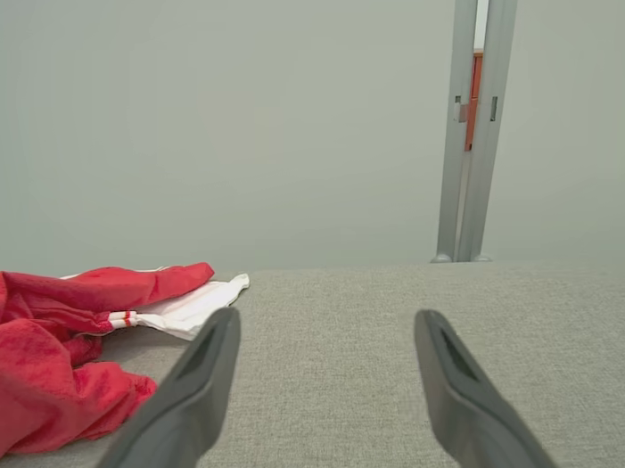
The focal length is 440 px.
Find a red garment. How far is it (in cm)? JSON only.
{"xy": [14, 395], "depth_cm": 22.8}
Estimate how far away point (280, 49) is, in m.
0.629
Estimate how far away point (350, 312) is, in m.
0.377
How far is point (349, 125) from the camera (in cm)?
67.7
